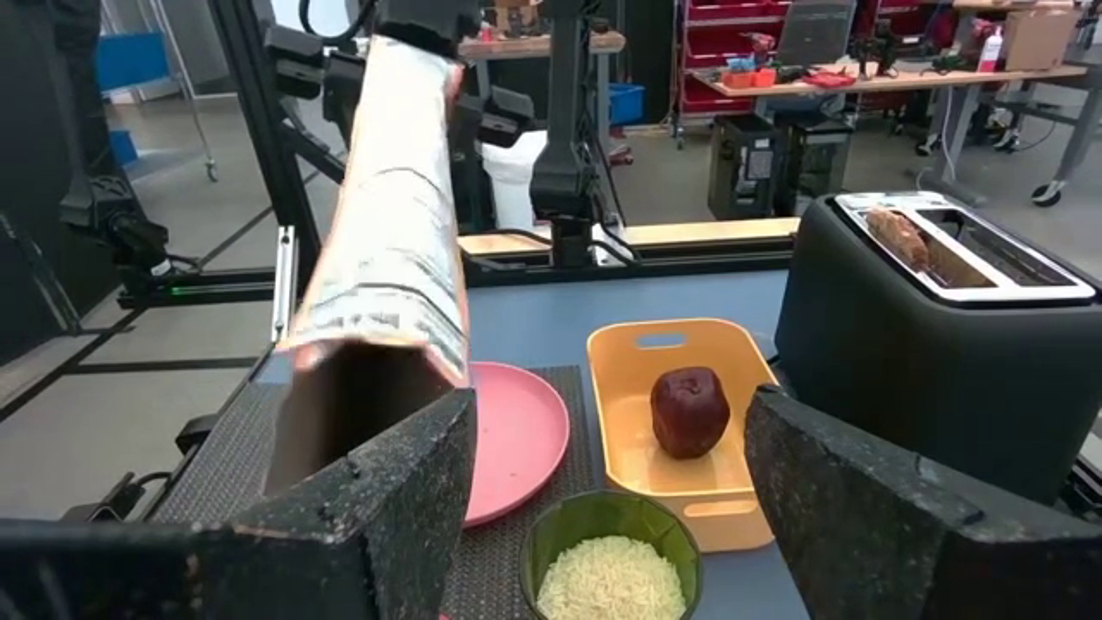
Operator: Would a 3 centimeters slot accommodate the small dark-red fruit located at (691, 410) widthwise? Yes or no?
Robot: no
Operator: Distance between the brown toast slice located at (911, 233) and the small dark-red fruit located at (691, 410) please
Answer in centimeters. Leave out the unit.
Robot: 20.2
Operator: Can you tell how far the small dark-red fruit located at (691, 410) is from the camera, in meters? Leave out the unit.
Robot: 0.424
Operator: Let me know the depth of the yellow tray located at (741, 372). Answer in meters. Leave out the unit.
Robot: 0.491
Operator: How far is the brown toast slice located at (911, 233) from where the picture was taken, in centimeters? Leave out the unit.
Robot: 39.3
